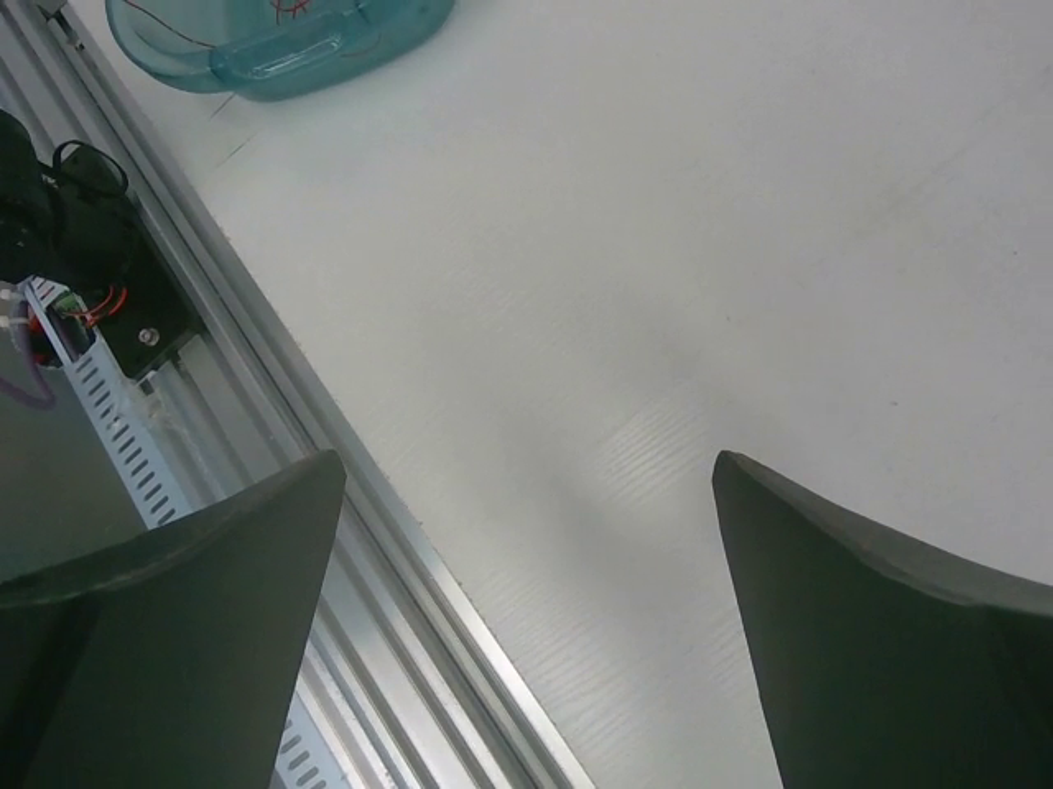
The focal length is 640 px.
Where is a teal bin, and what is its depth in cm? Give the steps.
Pixel: (265, 50)
Edge pixels: (124, 50), (408, 50)
Size in pixels = 408 - 124 = 284 px
True size ≈ 18.3 cm
Distance = focal length · true size / size in pixels = 640 · 18.3 / 284 = 41.2 cm
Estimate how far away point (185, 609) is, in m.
0.084
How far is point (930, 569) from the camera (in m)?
0.083
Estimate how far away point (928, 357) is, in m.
0.344
